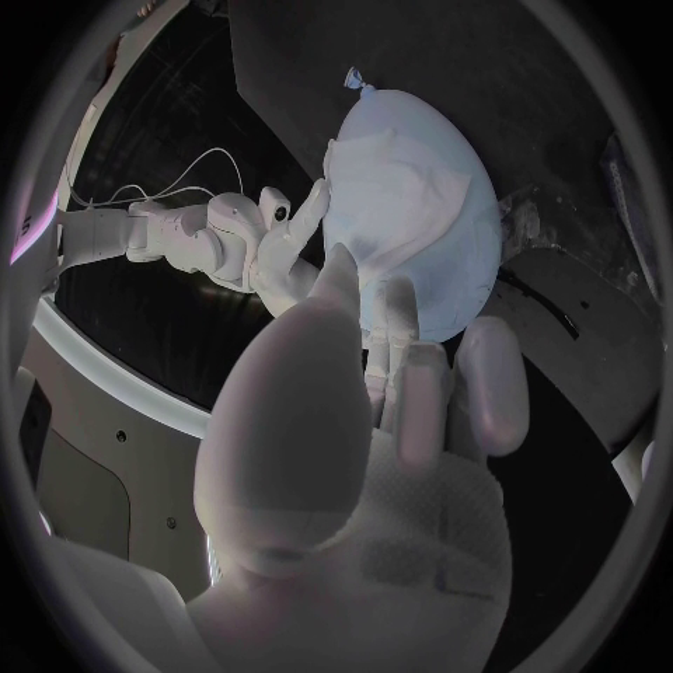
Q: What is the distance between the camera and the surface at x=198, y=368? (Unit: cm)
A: 115.2 cm
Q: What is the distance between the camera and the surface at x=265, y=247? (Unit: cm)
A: 19.7 cm
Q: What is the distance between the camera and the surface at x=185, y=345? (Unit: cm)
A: 103.3 cm
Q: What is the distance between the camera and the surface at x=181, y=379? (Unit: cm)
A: 113.8 cm
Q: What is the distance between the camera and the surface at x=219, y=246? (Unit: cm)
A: 19.9 cm
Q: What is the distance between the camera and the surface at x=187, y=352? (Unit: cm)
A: 106.0 cm
